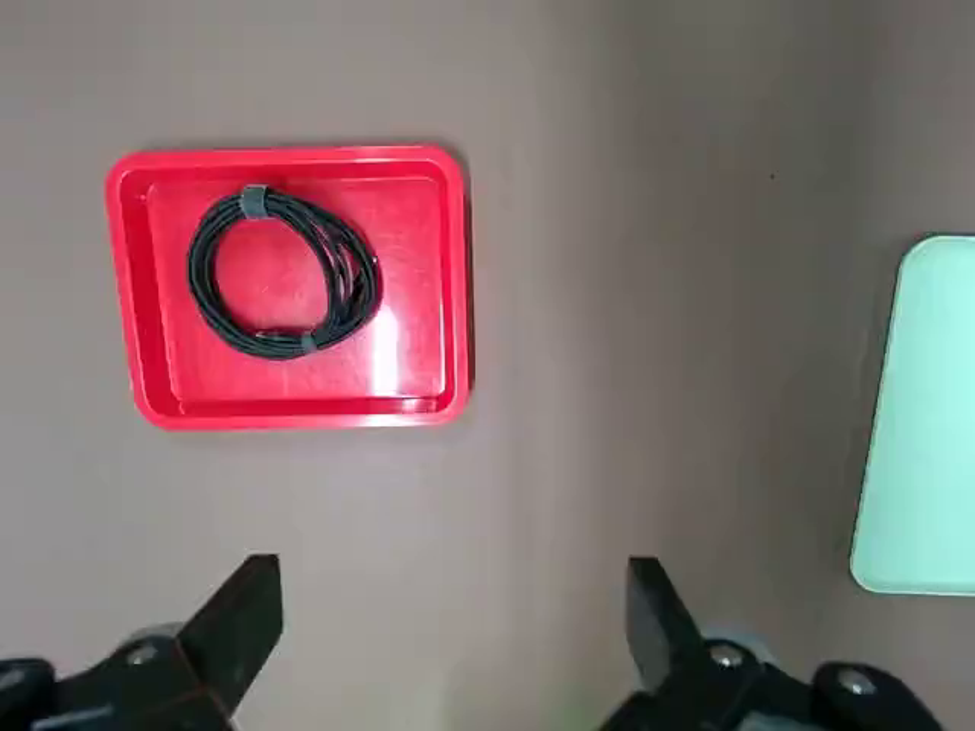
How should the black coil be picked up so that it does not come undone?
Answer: Grasp the bundled strands together, keeping the ties fastened.
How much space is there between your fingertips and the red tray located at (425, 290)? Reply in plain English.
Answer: Measured at the fingertips, my distance to the red tray located at (425, 290) is 44.7 cm.
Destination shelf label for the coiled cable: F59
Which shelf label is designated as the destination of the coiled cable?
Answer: The designated shelf label is F59.
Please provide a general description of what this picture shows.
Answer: A coiled black cable lies in a red tray on a greyish-brown surface, with a pale green rounded object partly visible at the right and two dark gripper fingers at the bottom.
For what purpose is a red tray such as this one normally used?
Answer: It is normally used for holding or carrying small items.
